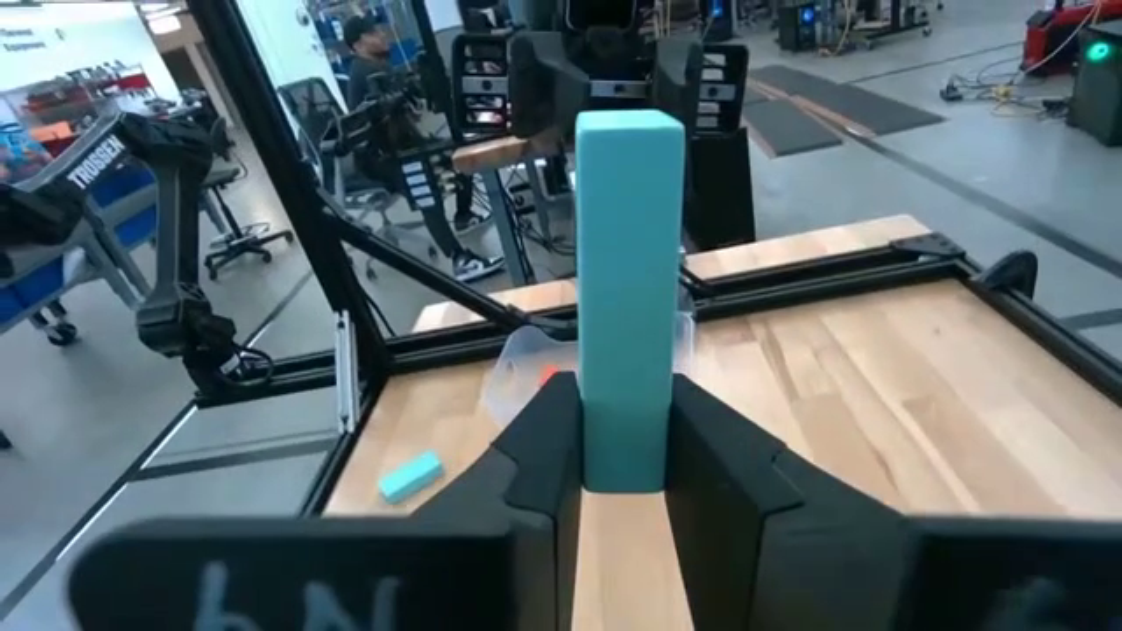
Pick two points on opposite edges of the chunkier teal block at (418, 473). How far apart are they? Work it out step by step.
Actual size ≈ 6.2 cm
Edge pixels: (382, 495), (439, 461)
Size in pixels = √((439 − 382)² + (495 − 461)²) = 66 px
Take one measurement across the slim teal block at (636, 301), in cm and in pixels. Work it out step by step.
Actual size ≈ 1.5 cm
Edge pixels: (580, 300), (676, 302)
Size in pixels = √((676 − 580)² + (302 − 300)²) = 96 px
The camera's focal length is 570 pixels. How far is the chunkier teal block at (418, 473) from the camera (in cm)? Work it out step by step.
Depth = focal length × actual size / size in pixels = 570 × 6.2 / 66 = 53.5 cm
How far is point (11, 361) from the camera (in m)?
3.41
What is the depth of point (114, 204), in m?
3.34
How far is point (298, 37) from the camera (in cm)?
454.2
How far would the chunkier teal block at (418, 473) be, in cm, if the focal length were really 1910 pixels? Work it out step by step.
Depth = focal length × actual size / size in pixels = 1910 × 6.2 / 66 = 179.4 cm
